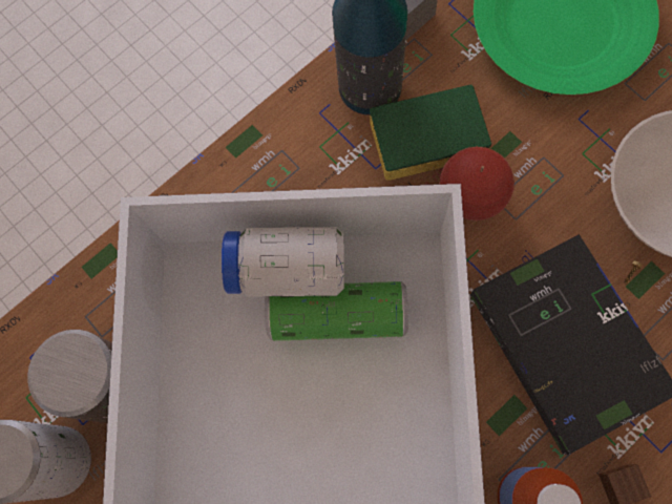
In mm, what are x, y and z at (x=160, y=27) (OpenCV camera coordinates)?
(-412, -526, 1747)

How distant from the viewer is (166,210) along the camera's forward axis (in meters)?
0.674

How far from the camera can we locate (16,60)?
68.55 inches

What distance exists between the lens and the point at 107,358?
0.634m

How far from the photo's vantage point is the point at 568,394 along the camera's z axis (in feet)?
2.257

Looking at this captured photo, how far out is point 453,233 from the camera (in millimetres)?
651

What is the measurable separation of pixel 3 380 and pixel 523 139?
0.586m

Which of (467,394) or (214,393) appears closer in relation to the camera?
(467,394)

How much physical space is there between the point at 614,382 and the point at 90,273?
0.527 metres

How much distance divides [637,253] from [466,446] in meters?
0.287

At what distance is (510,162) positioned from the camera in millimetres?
780

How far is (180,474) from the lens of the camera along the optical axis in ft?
2.321

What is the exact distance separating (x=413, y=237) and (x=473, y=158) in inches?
4.06

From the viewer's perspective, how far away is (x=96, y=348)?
63.5 centimetres

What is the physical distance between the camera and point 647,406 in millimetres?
681

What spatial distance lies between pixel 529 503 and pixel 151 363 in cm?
36.3

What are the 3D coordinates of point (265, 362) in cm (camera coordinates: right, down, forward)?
(-7.0, 10.9, 73.2)

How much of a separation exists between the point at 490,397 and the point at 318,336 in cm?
17.7

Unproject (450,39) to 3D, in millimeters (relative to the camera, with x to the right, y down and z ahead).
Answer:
(127, -235, 823)
